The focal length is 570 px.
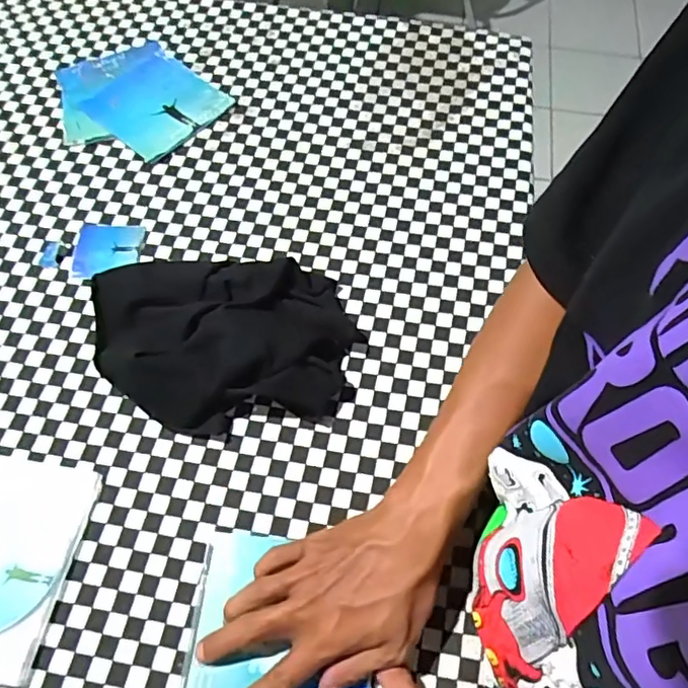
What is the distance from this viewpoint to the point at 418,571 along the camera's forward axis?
35.7cm

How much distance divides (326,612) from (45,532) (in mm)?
225

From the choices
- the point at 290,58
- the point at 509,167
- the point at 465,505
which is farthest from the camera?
the point at 290,58

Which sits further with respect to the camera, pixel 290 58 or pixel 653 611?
pixel 290 58

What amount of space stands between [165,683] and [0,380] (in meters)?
0.285

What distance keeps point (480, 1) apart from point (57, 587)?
8.503 ft

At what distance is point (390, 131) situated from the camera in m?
0.622

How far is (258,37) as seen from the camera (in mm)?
704

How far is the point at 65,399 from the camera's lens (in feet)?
1.589

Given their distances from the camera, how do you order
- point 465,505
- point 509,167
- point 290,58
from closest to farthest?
point 465,505 → point 509,167 → point 290,58

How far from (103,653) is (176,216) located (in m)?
0.386

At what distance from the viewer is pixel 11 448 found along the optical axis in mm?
460

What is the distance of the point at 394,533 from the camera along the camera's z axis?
0.367 meters

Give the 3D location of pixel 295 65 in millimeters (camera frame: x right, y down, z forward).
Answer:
(-58, -332, 678)

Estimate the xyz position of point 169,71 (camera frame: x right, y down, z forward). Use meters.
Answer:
(-0.205, -0.320, 0.669)

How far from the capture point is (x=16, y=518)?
43.2 cm

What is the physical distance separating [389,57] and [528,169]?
22.6 cm

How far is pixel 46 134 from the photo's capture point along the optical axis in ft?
2.070

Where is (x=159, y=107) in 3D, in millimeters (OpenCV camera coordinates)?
(-207, -265, 641)

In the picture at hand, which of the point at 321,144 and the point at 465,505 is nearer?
the point at 465,505

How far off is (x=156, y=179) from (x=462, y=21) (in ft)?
7.015

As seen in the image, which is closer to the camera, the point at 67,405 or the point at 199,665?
the point at 199,665

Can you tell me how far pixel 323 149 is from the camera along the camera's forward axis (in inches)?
24.11
